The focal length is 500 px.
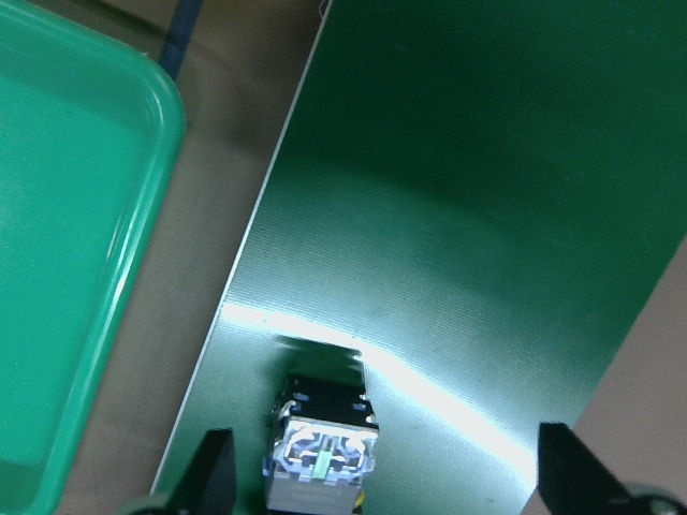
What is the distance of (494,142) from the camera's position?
0.557 ft

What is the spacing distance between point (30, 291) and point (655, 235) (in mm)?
277

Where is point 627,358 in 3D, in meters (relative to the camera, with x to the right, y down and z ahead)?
(0.153, 0.058, 0.272)

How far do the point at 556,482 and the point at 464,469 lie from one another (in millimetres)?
78

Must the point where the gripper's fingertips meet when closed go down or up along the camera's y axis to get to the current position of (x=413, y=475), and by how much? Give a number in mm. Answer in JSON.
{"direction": "down", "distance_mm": 32}

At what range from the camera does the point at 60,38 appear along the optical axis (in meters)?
0.203

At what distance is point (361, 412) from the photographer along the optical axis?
0.181 metres

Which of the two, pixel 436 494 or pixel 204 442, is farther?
pixel 436 494

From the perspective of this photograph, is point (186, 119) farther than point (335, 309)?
Yes

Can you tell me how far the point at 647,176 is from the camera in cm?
17.4

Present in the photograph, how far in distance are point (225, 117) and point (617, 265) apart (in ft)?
0.575

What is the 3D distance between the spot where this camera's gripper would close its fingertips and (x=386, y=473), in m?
0.054

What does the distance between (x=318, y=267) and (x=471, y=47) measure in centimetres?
9.0

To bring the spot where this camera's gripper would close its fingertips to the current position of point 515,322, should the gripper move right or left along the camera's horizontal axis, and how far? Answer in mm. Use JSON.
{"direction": "right", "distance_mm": 52}

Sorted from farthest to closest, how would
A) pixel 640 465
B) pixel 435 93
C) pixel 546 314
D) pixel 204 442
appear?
pixel 640 465, pixel 546 314, pixel 435 93, pixel 204 442

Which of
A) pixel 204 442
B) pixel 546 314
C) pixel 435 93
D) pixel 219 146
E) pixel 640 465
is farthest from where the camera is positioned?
pixel 640 465

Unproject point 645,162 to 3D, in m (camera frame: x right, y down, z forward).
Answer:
(0.103, -0.032, 0.173)

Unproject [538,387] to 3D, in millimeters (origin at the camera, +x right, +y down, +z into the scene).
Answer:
(74, 53, 196)

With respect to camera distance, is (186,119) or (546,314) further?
(186,119)

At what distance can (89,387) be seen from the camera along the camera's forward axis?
9.25 inches

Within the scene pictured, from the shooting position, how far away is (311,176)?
0.559 ft

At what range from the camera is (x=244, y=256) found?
178 millimetres

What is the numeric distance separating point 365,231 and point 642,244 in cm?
10.1

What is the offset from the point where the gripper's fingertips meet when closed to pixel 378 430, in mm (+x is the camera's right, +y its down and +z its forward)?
(-1, 2, 16)

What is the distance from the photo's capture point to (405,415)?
0.648 feet

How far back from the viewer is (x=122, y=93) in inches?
8.54

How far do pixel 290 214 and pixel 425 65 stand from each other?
6.7 centimetres
